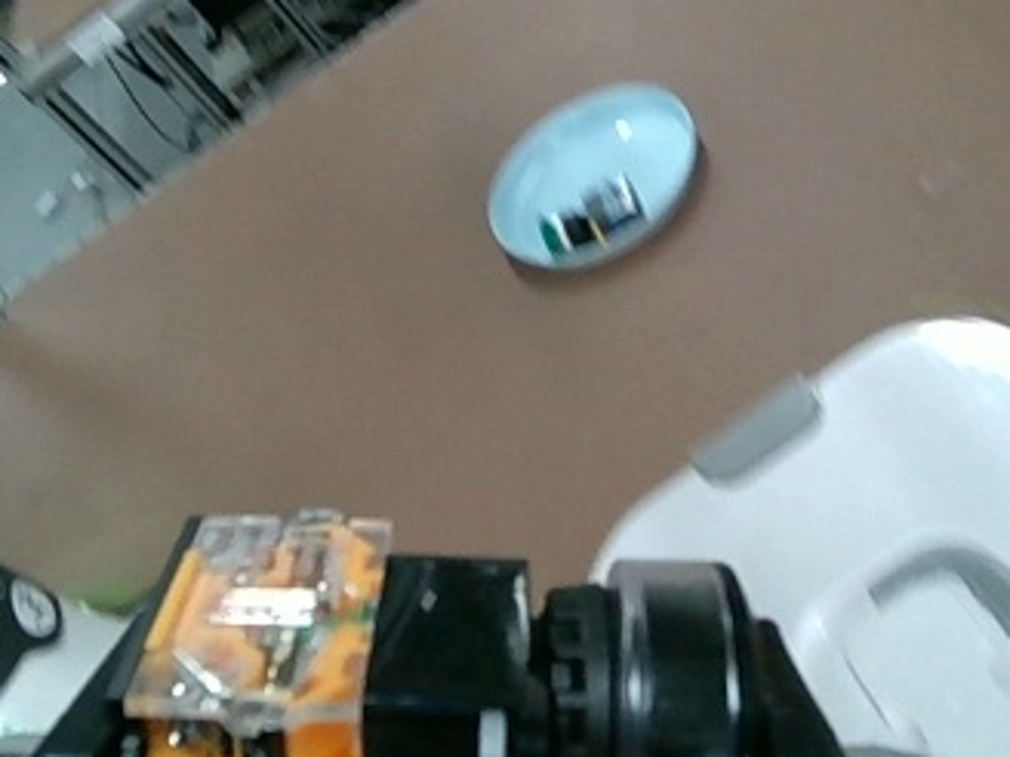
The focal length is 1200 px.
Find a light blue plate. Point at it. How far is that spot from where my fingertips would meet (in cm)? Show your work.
Where the fingertips would meet: pixel (468, 670), depth ≈ 16.4 cm
Light blue plate: pixel (632, 130), depth ≈ 99.4 cm
Forward = object depth − fingertip depth = 99.4 − 16.4 = 83.0 cm
Right of the fingertips ≈ 8.2 cm
Down from the fingertips ≈ -14.8 cm
Distance = √(forward² + right² + down²) = √(83.0² + 8.2² + (-14.8)²) = 84.7 cm
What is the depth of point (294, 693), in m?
0.12
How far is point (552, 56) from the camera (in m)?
1.14
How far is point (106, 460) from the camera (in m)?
1.07
